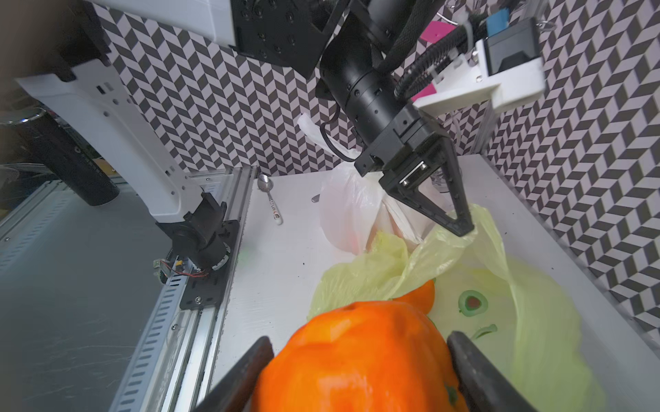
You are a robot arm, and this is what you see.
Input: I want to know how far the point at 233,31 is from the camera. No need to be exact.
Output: 19cm
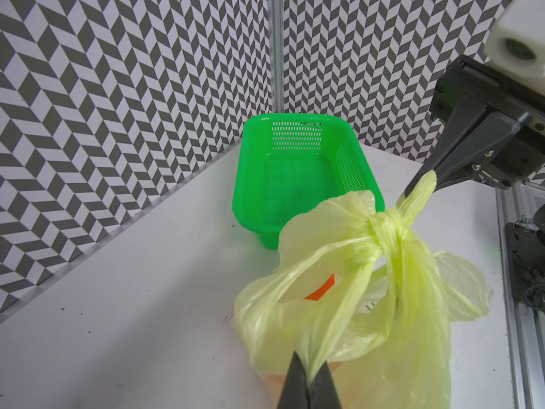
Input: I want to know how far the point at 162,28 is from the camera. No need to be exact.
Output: 46cm
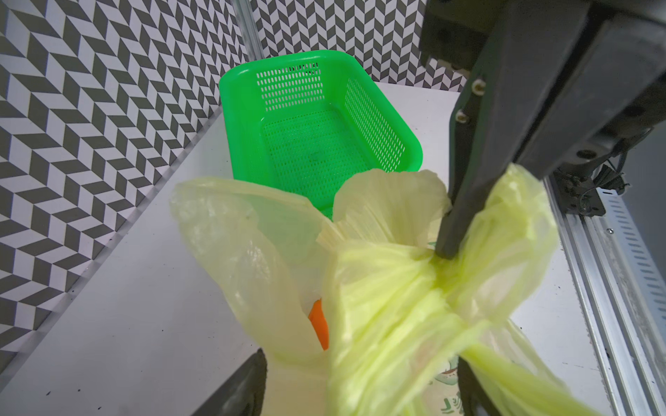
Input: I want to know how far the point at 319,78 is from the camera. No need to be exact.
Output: 52cm
